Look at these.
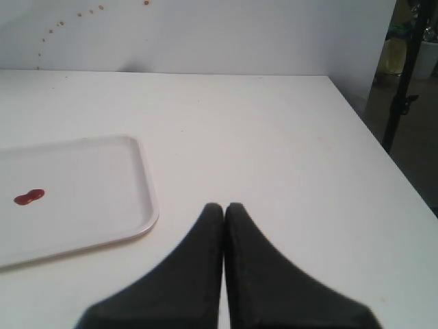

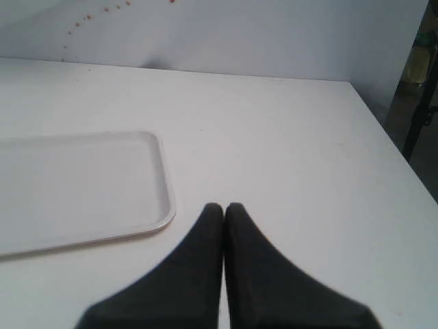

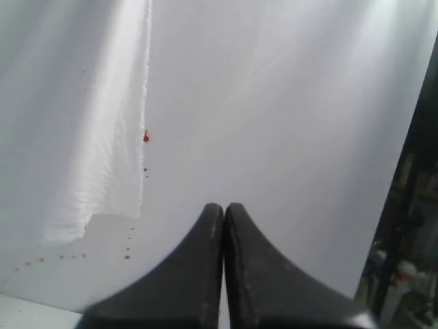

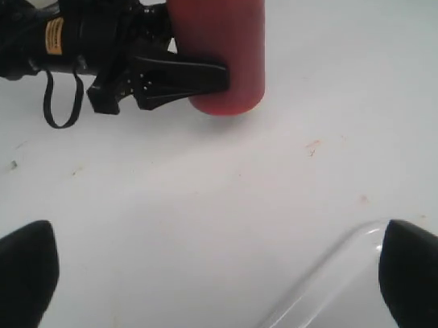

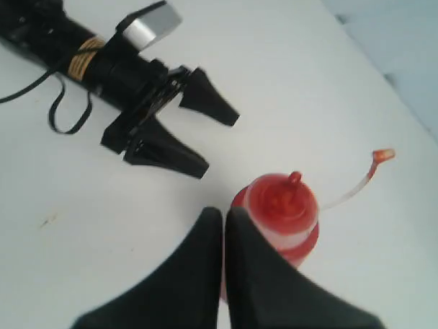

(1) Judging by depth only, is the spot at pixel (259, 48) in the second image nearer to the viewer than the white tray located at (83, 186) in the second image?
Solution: No
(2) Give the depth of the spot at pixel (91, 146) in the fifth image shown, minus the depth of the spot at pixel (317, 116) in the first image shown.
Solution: -10.2 centimetres
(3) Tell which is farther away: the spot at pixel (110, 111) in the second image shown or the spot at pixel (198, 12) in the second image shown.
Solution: The spot at pixel (198, 12) in the second image shown
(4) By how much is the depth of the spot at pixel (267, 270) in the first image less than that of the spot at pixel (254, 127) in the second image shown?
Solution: 45.7 centimetres
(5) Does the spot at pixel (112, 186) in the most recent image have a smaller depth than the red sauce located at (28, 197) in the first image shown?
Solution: No
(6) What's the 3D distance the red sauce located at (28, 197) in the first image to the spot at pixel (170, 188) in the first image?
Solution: 15.6 centimetres
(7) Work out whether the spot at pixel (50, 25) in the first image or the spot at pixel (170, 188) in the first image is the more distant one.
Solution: The spot at pixel (50, 25) in the first image
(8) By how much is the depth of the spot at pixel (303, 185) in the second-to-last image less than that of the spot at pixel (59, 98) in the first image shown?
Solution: 26.3 centimetres
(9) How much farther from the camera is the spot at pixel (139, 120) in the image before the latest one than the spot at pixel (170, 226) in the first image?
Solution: 12.5 centimetres
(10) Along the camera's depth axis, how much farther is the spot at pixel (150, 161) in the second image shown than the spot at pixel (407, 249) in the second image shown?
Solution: 9.1 centimetres
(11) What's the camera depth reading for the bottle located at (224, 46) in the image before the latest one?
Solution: 28.8 centimetres
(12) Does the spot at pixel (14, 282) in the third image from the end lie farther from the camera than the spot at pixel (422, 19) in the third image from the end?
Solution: Yes
